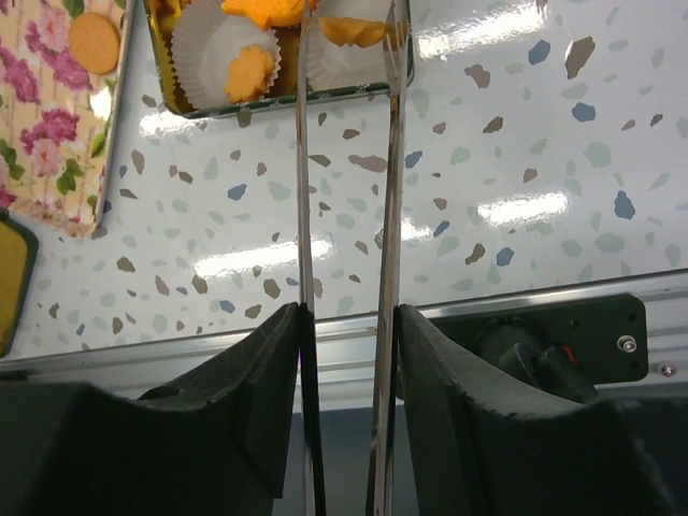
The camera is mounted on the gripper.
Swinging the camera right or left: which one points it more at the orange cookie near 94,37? Left.
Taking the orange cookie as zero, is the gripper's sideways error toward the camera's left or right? Right.
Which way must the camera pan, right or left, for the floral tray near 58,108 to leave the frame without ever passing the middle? Right.
